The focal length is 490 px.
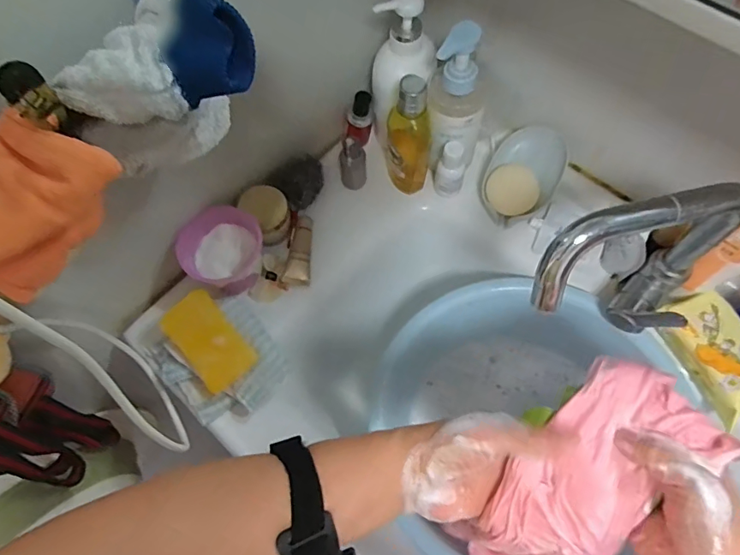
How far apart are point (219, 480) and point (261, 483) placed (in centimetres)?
2.5

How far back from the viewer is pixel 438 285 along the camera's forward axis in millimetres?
678

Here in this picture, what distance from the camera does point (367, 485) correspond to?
31.8 cm

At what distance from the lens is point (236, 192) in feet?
1.808

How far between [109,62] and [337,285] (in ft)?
1.220

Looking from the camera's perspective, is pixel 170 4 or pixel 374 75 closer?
pixel 170 4

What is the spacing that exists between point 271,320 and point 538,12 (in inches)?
17.37

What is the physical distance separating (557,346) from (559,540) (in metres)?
0.302

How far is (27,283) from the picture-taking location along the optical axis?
0.337 m

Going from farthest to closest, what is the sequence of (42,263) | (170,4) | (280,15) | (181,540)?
1. (280,15)
2. (42,263)
3. (170,4)
4. (181,540)

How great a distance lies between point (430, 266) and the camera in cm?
67.6

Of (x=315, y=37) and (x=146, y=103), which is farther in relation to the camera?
(x=315, y=37)

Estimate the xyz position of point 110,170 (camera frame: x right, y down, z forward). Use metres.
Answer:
(-0.158, -0.065, 0.299)

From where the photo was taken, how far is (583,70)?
54.9cm

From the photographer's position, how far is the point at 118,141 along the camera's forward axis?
1.056 feet

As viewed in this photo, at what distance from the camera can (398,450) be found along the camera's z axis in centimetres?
33.4

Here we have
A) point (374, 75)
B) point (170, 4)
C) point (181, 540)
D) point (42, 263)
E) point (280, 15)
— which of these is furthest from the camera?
point (374, 75)

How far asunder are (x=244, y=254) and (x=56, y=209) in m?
0.245

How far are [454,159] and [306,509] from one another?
39.6 centimetres

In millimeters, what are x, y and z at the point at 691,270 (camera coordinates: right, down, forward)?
(310, -7, 477)

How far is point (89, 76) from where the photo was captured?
0.931 feet

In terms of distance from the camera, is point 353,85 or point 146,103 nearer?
point 146,103

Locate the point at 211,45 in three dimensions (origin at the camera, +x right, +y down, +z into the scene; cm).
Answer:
(-9.7, -14.2, 30.1)
